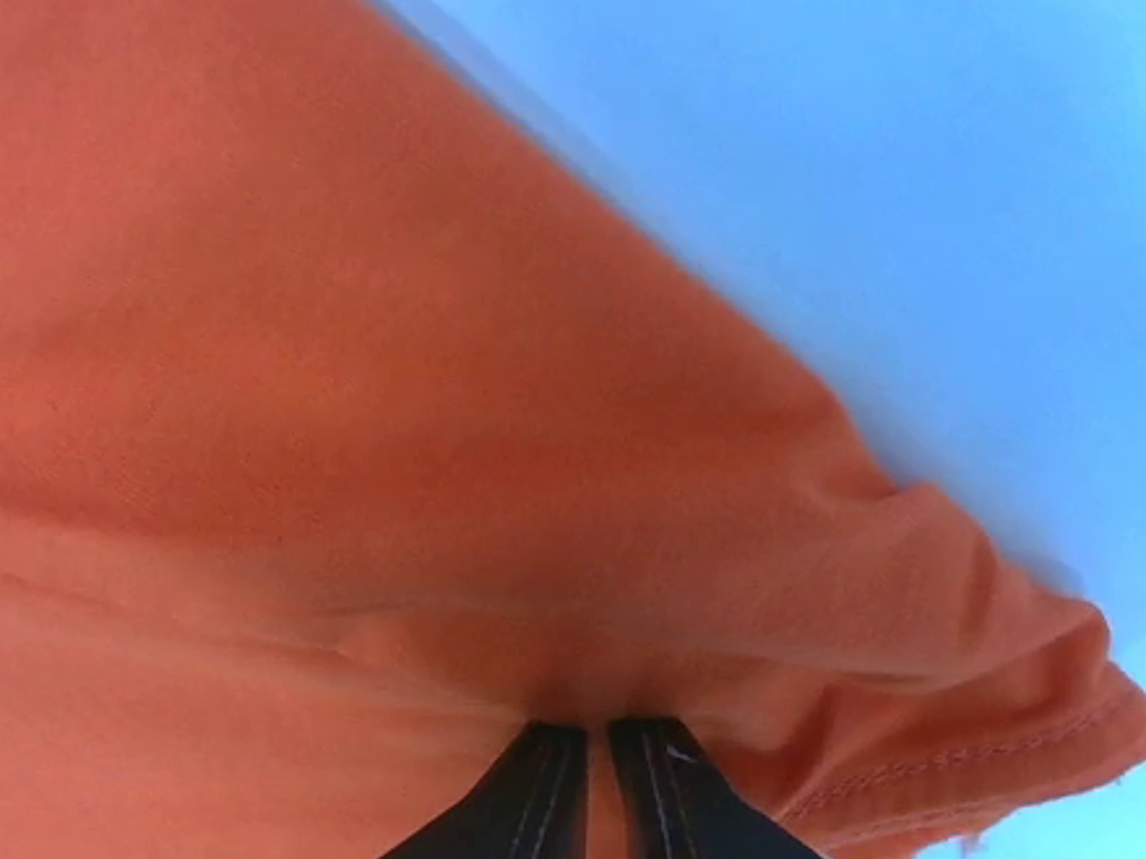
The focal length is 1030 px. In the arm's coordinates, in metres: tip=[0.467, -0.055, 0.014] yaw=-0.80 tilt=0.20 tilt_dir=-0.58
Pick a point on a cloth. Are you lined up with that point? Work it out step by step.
Cloth: pixel (259, 446)
Where the gripper would land: (589, 703)
Gap right in the image ~ -0.034 m
Gap up in the image ~ 0.054 m
Image right, in the arm's axes = (cos(yaw), sin(yaw)) = (cos(-0.80), sin(-0.80)) = (0.697, -0.717)
Image up, in the arm's axes = (-sin(yaw), cos(yaw)) = (0.717, 0.697)
Move = gap right * image right + gap up * image up = -0.034 * (0.697, -0.717) + 0.054 * (0.717, 0.697) = (0.015, 0.062) m
Goal = tip + move = (0.467, -0.055) + (0.015, 0.062) = (0.482, 0.007) m
Length of the move = sqrt(0.015**2 + 0.062**2) = 0.064 m
Lined up (within 0.02 m)? 0.064 >= 0.02, so no
